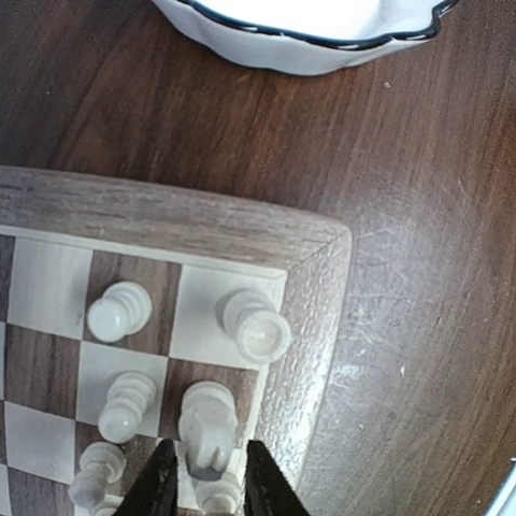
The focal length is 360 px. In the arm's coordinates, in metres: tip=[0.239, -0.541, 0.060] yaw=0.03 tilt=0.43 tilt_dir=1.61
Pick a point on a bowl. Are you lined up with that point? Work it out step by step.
Bowl: at (290, 37)
Spot straight below the gripper: (212, 455)
Offset right in the picture: about 0.024 m
Offset up in the picture: about 0.123 m
Picture right, in the arm's axes = (cos(yaw), sin(yaw)) = (cos(0.03), sin(0.03)) = (1.000, 0.030)
Picture up, in the arm's axes = (-sin(yaw), cos(yaw)) = (-0.030, 1.000)
Move = offset right * picture right + offset up * picture up = 0.024 * (1.000, 0.030) + 0.123 * (-0.030, 1.000) = (0.020, 0.124) m
New position = tip + move = (0.239, -0.541) + (0.020, 0.124) = (0.259, -0.417) m
Distance to move = sqrt(0.020^2 + 0.124^2) = 0.126 m
Lined up (within 0.02 m)? 0.126 >= 0.02, so no
